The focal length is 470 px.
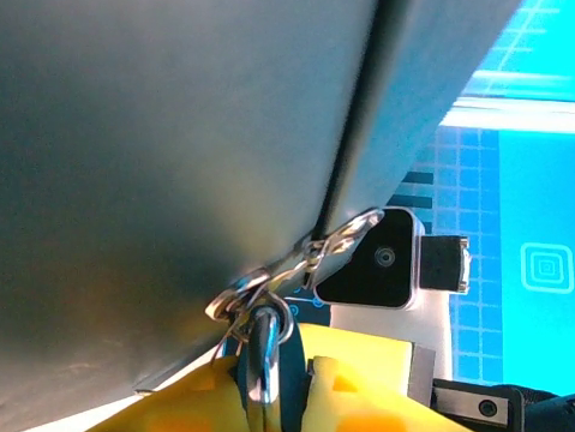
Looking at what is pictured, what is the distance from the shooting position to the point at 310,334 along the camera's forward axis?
0.369 ft

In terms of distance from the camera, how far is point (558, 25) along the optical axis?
62.6 cm

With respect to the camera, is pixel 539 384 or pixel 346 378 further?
pixel 539 384

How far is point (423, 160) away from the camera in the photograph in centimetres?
79.9

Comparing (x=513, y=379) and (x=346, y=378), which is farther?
(x=513, y=379)

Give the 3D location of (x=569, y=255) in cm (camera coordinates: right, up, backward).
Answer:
(43.7, -6.1, -73.5)

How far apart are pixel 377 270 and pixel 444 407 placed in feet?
0.185

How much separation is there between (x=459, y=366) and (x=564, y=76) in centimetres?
46.8

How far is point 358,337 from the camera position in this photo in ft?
0.380

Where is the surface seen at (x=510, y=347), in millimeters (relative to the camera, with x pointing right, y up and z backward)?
(331, -195, -699)

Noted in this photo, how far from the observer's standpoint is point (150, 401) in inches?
2.83

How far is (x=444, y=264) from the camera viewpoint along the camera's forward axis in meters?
0.192

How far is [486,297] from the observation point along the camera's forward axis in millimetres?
724

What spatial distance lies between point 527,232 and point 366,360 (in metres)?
0.733

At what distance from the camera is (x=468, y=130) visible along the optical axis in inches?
31.86

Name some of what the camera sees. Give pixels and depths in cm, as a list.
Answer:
- padlock (265, 379): 7.4 cm

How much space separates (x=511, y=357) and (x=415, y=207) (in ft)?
0.871

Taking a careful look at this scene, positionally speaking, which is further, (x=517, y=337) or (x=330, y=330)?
(x=517, y=337)
